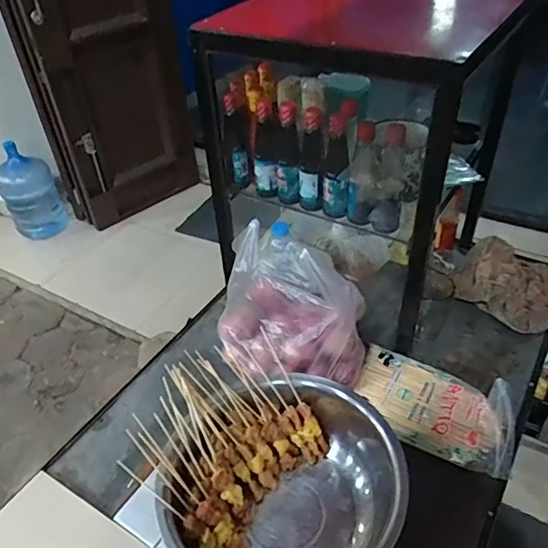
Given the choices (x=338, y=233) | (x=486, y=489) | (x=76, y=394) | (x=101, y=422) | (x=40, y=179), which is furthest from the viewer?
(x=40, y=179)

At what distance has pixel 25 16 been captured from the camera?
6.783ft

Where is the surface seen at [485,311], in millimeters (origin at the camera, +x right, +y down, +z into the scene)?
(408, 72, 983)

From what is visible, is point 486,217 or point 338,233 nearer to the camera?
point 338,233

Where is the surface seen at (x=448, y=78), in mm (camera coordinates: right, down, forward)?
(194, -218, 576)

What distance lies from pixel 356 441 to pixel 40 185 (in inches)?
94.74

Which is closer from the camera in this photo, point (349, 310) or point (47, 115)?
point (349, 310)

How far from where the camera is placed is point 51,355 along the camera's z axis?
7.128 ft

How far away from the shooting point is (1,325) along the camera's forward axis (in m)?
2.314

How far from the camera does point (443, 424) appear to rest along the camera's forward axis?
76.4cm

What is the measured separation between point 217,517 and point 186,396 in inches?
6.19

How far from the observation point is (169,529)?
57.0 centimetres

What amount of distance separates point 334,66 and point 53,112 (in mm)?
2047

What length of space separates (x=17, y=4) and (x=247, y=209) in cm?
177.8

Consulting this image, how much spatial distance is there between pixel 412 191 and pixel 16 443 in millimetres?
1738

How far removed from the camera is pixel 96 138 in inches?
98.01

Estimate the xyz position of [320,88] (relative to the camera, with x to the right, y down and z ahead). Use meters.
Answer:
(0.087, -0.351, 0.979)

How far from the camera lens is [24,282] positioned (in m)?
2.495

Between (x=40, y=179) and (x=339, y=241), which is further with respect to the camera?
(x=40, y=179)

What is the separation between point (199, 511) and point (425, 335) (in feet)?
1.733

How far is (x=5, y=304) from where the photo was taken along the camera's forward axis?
242.5 centimetres

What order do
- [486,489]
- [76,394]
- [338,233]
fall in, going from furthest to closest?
[76,394]
[338,233]
[486,489]

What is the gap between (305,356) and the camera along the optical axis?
0.806 metres
